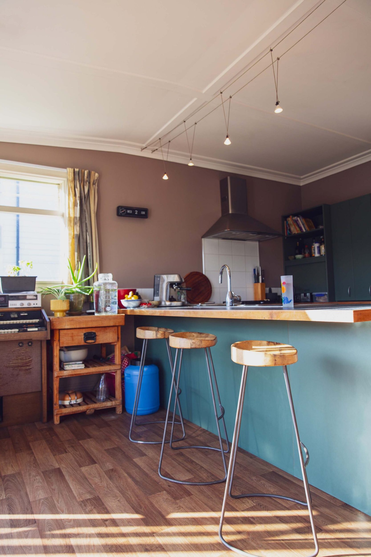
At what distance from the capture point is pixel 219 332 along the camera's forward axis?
2.48 metres

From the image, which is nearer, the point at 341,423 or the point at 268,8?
the point at 341,423

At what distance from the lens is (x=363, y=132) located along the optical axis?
3.84 m

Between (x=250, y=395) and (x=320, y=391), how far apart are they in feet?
1.70

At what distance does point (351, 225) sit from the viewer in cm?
431

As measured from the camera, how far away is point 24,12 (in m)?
2.12

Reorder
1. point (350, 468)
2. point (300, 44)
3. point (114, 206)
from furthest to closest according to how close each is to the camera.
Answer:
point (114, 206) → point (300, 44) → point (350, 468)

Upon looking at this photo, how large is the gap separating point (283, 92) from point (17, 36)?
6.65 feet

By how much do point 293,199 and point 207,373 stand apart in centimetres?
364

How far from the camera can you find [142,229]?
13.5 feet

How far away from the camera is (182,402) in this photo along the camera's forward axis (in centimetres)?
291

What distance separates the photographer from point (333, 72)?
278cm

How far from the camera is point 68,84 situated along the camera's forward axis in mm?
2842

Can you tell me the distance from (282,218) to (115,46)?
3.37m

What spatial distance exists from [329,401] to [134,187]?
10.3ft

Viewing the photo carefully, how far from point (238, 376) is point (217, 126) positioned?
2.53 metres

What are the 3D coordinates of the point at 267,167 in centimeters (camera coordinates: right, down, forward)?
(109, -148, 486)

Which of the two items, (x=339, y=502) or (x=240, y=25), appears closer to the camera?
(x=339, y=502)

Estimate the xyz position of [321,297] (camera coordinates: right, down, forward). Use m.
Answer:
(1.74, 0.24, 4.68)

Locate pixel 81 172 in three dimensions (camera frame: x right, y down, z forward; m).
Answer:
(-1.06, -1.09, 3.74)

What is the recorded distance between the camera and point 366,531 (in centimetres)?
142

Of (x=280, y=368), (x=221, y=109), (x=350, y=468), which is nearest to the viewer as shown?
(x=350, y=468)

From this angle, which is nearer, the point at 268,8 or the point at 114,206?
the point at 268,8
